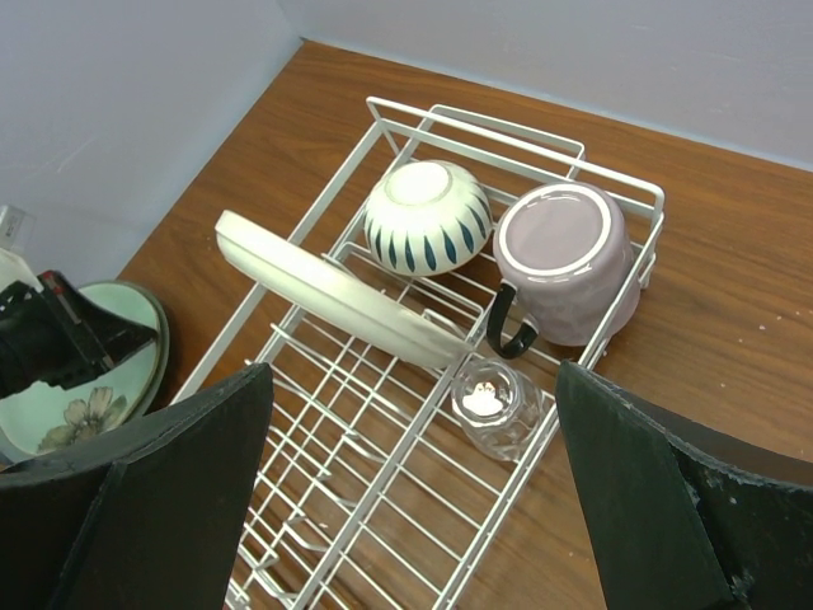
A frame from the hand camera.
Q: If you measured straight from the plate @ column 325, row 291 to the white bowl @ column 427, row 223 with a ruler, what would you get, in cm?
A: 16.0 cm
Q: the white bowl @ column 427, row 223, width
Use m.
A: 0.103 m
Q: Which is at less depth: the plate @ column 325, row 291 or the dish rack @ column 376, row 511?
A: The plate
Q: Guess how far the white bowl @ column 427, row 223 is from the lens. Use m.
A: 0.395 m
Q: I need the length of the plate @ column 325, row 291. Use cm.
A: 15.6 cm
